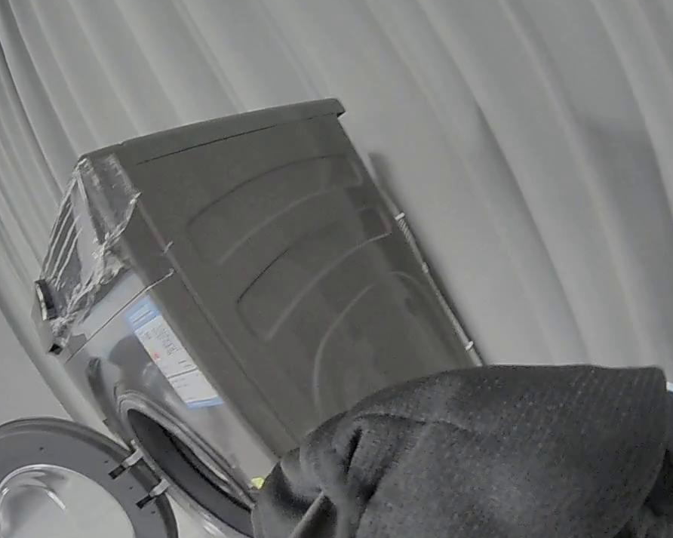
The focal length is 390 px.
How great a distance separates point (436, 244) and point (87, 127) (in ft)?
3.847

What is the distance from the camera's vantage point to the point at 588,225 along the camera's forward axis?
62.7cm

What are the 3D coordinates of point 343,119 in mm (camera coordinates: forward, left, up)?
(710, -11, 280)

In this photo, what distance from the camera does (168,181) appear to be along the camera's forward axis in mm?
337

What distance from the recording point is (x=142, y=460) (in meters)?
0.659

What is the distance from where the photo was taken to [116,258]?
296 mm

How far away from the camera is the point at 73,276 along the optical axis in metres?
0.364

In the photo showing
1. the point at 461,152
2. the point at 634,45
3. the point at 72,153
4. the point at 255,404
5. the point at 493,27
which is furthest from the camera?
the point at 72,153

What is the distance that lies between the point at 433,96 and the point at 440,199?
19.8cm

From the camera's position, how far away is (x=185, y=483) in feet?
2.124

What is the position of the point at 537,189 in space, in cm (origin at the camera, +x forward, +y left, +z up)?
(60.8, -33.8, 13.7)

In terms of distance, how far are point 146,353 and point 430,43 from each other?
64.9cm

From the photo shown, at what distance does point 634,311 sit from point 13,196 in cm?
269.9

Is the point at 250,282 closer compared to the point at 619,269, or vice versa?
the point at 250,282

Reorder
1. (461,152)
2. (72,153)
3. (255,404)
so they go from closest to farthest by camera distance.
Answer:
(255,404) < (461,152) < (72,153)

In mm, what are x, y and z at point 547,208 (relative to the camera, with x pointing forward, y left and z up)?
(614, -360, 106)

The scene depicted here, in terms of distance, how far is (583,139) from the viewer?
586 millimetres

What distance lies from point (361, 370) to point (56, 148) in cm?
153.6

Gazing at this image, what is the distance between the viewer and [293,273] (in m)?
0.412

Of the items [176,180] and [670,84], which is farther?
[670,84]

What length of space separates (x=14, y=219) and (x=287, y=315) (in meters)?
2.425

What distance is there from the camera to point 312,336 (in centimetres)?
40.2

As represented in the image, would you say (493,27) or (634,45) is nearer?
(634,45)
